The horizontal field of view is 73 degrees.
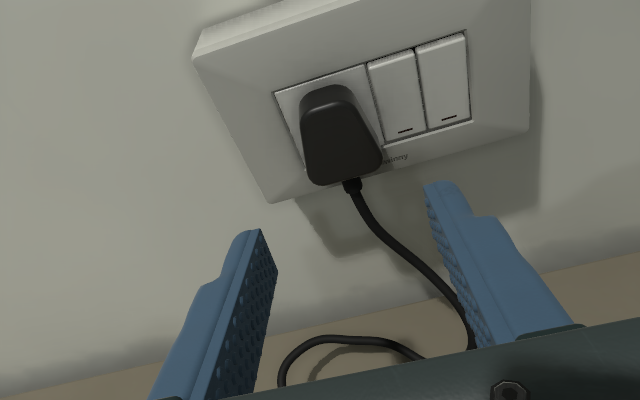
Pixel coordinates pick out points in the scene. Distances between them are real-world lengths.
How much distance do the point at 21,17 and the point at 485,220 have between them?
0.232 m

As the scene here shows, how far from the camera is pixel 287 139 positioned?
0.217 meters

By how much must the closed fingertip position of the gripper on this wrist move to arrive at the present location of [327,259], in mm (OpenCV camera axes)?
(-3, 36, 187)

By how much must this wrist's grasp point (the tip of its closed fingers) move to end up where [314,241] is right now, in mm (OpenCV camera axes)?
(-14, 20, 172)

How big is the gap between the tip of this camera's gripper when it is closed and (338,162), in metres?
0.060

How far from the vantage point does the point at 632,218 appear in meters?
0.329

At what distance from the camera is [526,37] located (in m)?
0.192

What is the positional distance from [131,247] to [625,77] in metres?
0.340

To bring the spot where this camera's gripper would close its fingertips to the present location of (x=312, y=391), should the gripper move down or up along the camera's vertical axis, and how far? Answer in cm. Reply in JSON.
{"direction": "down", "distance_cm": 1.7}

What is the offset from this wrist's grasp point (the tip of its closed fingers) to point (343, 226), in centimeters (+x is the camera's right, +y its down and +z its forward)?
(0.8, 0.9, 16.4)

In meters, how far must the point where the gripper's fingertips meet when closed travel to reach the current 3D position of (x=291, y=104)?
0.081

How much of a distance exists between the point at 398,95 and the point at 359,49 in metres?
0.030

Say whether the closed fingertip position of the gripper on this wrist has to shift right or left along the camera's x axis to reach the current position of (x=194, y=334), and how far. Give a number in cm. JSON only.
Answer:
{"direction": "left", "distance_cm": 4.0}

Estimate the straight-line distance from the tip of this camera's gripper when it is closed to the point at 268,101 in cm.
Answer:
8.4

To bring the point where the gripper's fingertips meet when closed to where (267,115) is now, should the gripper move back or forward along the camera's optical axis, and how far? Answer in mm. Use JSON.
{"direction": "forward", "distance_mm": 56}

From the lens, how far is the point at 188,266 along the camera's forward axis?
33.5 centimetres

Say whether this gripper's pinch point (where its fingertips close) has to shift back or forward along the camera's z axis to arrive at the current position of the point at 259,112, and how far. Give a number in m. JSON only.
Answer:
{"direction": "forward", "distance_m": 0.055}

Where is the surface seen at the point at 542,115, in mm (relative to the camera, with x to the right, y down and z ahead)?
(136, -52, 263)

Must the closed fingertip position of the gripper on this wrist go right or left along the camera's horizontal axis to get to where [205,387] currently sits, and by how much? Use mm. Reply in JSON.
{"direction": "left", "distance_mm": 33}

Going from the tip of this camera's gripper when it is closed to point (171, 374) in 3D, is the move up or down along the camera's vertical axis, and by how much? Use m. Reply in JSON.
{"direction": "down", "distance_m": 0.028}
